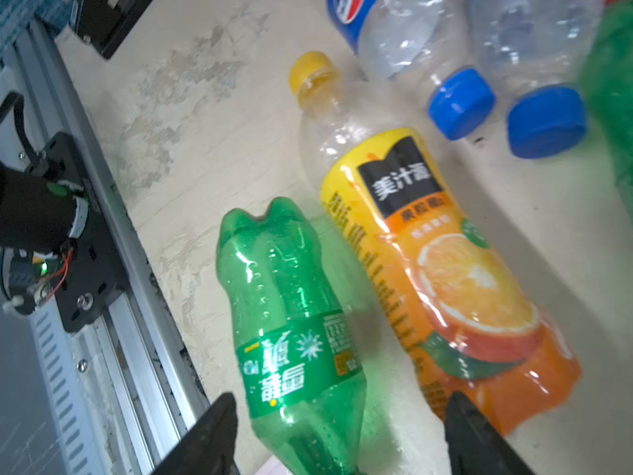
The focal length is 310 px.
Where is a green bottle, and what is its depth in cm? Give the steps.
Pixel: (297, 360)
Opposite edges: (243, 378), (355, 352)
Size in the image = √((355 - 243)² + (378 - 352)²) = 115 px
Real size ≈ 5.4 cm
Depth = focal length × real size / size in the image = 310 × 5.4 / 115 = 14.6 cm
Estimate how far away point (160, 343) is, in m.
0.245
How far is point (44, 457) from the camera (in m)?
0.257
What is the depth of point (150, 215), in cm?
27.5
